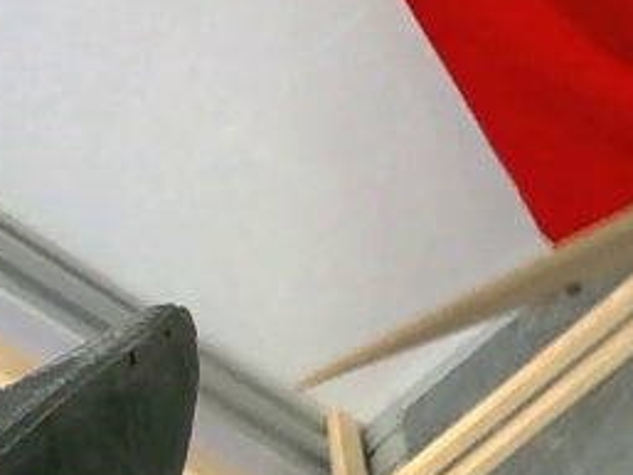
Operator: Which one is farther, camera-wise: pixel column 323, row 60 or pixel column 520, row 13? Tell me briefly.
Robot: Pixel column 323, row 60 is the farther one.
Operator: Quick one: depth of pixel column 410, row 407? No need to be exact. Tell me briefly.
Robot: 80 cm, roughly.
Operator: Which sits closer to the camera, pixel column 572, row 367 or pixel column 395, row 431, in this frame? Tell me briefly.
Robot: Pixel column 572, row 367.
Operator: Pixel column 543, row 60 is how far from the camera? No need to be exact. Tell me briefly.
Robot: I'd estimate 40 cm.
